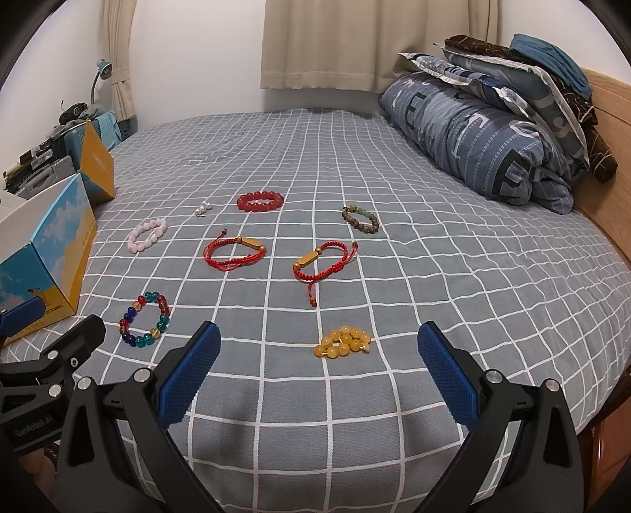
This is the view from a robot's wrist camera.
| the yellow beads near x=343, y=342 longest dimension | 4.7 cm |
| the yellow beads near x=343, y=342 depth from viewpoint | 19.3 cm |
